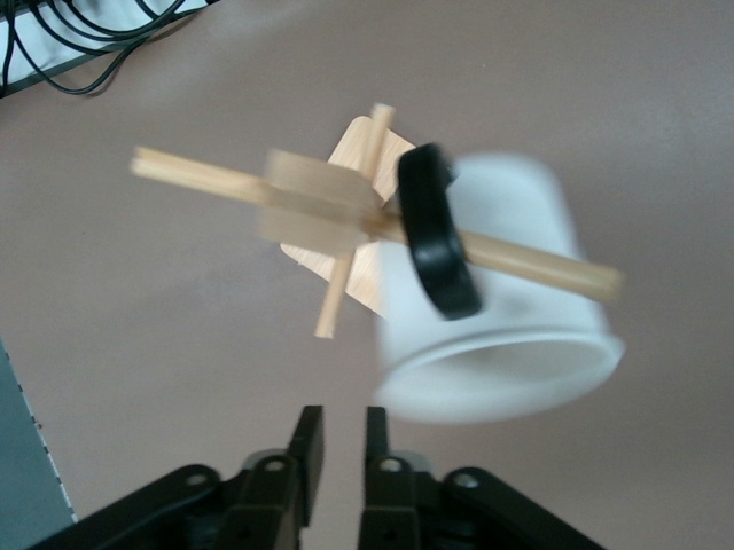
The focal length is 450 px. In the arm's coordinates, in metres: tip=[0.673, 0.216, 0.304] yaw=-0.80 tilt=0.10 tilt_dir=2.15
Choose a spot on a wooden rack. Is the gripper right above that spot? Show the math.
Wooden rack: pixel (345, 213)
Going straight down, the gripper lands at: (390, 318)
Error right in the picture ≈ 0.008 m (measured parallel to the ground, though from here the point appears left of the landing spot)
Error up in the picture ≈ 0.083 m
Picture right, in the arm's axes = (cos(yaw), sin(yaw)) = (cos(-0.80), sin(-0.80)) = (0.697, -0.717)
Picture up, in the arm's axes = (-sin(yaw), cos(yaw)) = (0.717, 0.697)
Move = error right · picture right + error up · picture up = 0.008 · (0.697, -0.717) + 0.083 · (0.717, 0.697) = (0.065, 0.052) m
New position = tip + move = (0.673, 0.216) + (0.065, 0.052) = (0.738, 0.268) m
Length of the move = √(0.065² + 0.052²) = 0.083 m
Lined up (within 0.02 m)? 0.083 ≥ 0.02, so no
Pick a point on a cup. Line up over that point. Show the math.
Cup: pixel (504, 309)
Going straight down, the gripper lands at: (390, 318)
Error right in the picture ≈ 0.059 m
Error up in the picture ≈ 0.051 m
Picture right, in the arm's axes = (cos(yaw), sin(yaw)) = (cos(-0.80), sin(-0.80)) = (0.697, -0.717)
Picture up, in the arm's axes = (-sin(yaw), cos(yaw)) = (0.717, 0.697)
Move = error right · picture right + error up · picture up = 0.059 · (0.697, -0.717) + 0.051 · (0.717, 0.697) = (0.078, -0.007) m
New position = tip + move = (0.673, 0.216) + (0.078, -0.007) = (0.751, 0.209) m
Length of the move = √(0.078² + (-0.007)²) = 0.078 m
Already lined up (within 0.02 m)? 0.078 ≥ 0.02, so no
